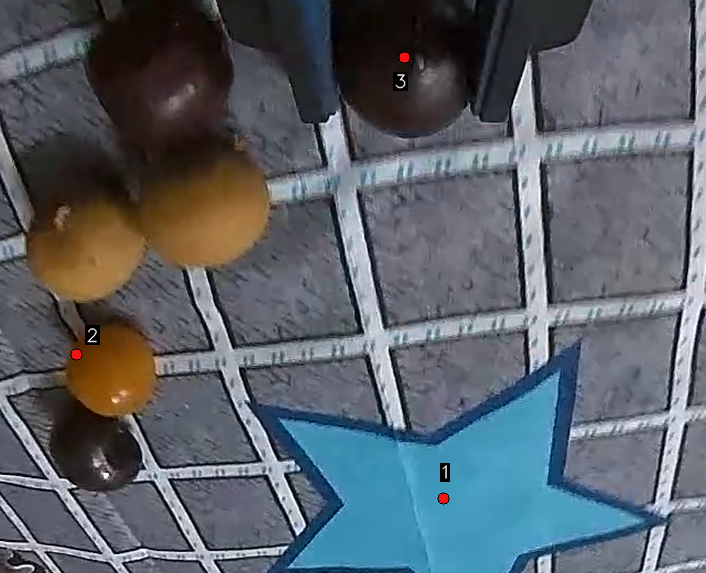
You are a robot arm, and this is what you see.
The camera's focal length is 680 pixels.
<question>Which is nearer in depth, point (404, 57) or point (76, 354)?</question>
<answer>point (404, 57)</answer>
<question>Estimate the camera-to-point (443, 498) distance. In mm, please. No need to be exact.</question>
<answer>197</answer>
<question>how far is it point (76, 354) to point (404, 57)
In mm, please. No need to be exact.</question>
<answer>108</answer>
